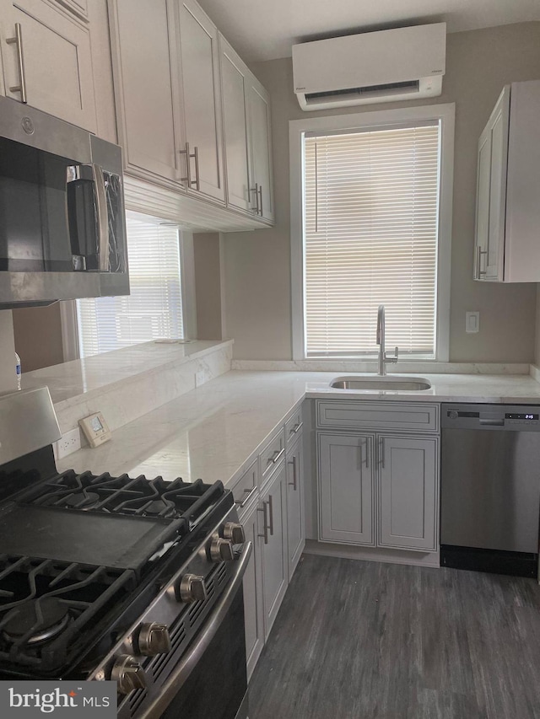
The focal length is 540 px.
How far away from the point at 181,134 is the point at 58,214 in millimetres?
946

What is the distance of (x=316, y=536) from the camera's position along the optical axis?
284cm

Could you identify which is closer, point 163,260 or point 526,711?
point 526,711

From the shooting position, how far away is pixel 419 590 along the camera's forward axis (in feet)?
8.32

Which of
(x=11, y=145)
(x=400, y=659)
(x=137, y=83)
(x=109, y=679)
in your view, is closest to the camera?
(x=109, y=679)

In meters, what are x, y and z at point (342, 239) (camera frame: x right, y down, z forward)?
(0.44, -0.73, 3.26)

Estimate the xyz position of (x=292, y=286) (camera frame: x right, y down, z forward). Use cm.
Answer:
(14, -46, 334)

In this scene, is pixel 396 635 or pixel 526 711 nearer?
pixel 526 711

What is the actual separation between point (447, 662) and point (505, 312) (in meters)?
1.86

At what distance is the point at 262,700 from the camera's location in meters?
1.90

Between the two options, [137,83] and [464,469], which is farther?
[464,469]

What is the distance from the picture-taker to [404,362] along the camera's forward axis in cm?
322

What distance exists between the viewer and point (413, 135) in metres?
3.06

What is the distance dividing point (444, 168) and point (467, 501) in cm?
181

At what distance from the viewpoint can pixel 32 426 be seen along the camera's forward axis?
148cm

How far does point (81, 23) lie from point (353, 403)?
1.94 meters

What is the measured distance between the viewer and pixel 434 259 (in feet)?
10.3

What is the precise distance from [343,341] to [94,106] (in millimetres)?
2165

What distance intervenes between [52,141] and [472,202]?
2.48 meters

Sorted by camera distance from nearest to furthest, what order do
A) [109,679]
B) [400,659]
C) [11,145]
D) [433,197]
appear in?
[109,679] → [11,145] → [400,659] → [433,197]

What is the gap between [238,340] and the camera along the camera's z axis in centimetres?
347

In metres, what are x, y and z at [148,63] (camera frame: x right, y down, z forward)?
(-0.39, -0.95, 1.73)

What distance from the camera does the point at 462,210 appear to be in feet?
9.95
